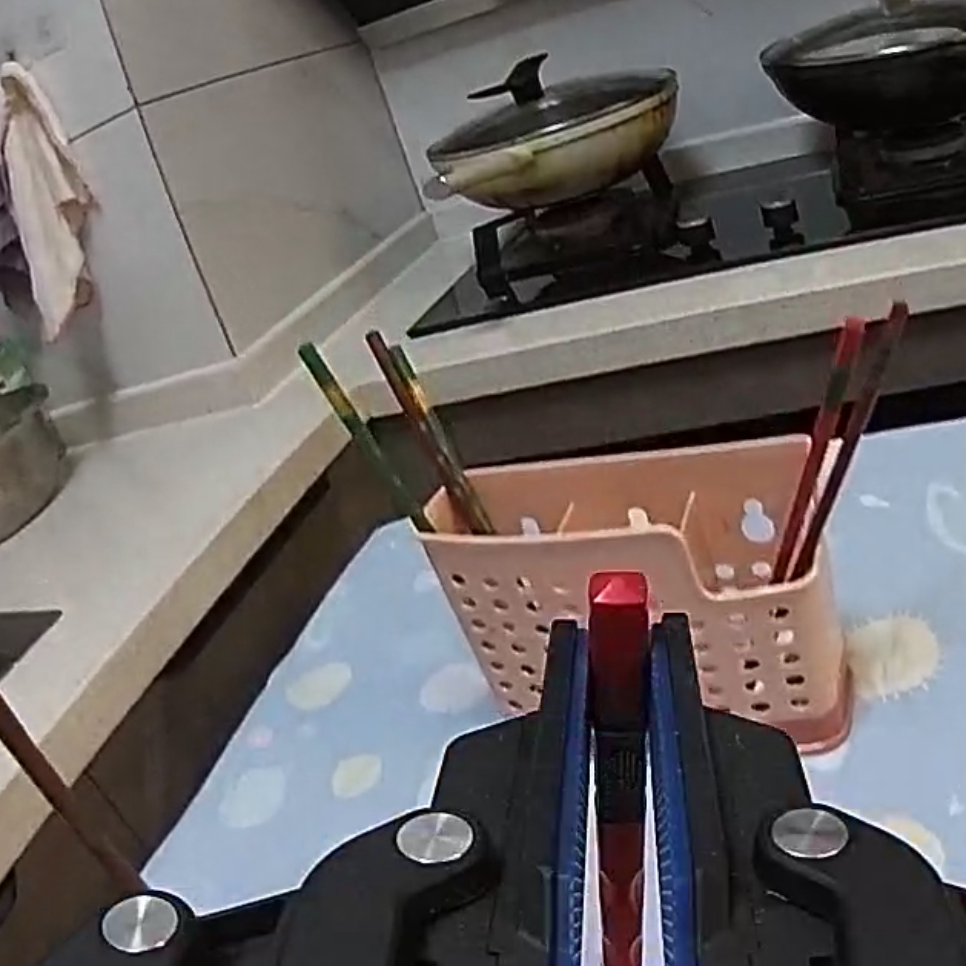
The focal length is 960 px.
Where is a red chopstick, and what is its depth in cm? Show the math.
Position in the image: (857, 427)
Edge pixels: (795, 579), (898, 301)
Size in the image = √((898 − 795)² + (579 − 301)²) = 296 px
True size ≈ 13.0 cm
Distance from the camera = focal length × true size / size in the image = 960 × 13.0 / 296 = 42.2 cm
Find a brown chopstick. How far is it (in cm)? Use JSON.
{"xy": [396, 372], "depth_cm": 48.0}
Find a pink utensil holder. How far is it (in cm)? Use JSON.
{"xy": [670, 496], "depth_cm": 45.9}
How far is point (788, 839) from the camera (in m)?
0.077
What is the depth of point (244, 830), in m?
0.482
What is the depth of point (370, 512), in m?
0.967
